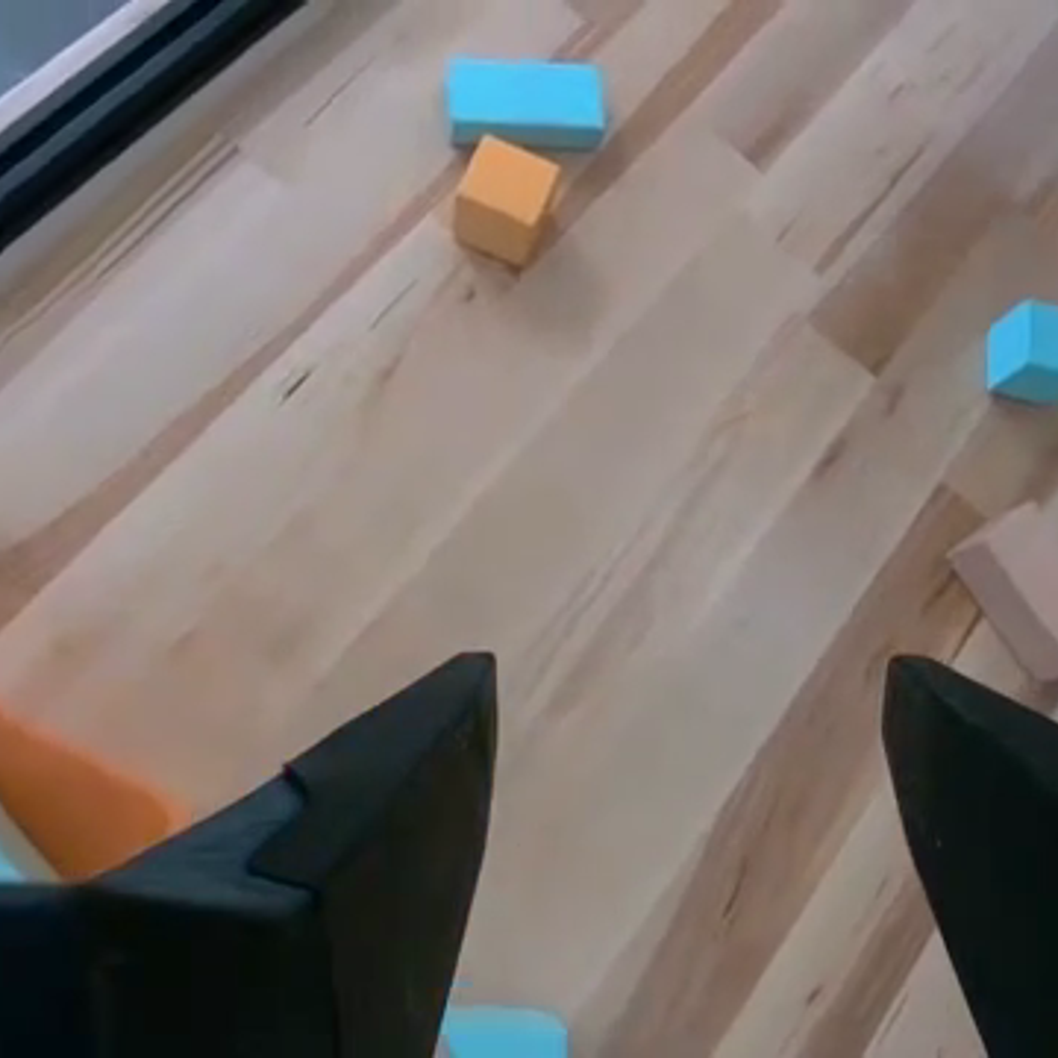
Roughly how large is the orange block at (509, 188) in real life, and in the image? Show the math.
True span ≈ 3.9 cm
Edges: (484, 250), (526, 150)
Span in the image = √((526 − 484)² + (250 − 150)²) = 108 px
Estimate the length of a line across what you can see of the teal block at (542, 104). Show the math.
True span ≈ 6.1 cm
Edges: (446, 101), (602, 107)
Span in the image = √((602 − 446)² + (107 − 101)²) = 156 px
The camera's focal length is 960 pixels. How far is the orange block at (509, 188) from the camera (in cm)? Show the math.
Depth = focal length × true span / span in the image = 960 × 3.9 / 108 = 34.7 cm
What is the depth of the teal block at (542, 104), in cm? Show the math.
Depth = focal length × true span / span in the image = 960 × 6.1 / 156 = 37.5 cm
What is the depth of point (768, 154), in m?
0.41
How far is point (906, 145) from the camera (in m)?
0.42
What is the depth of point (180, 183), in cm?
35.2
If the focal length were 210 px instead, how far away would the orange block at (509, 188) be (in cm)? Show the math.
Depth = focal length × true span / span in the image = 210 × 3.9 / 108 = 7.6 cm
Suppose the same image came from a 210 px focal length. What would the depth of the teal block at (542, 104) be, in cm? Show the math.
Depth = focal length × true span / span in the image = 210 × 6.1 / 156 = 8.2 cm
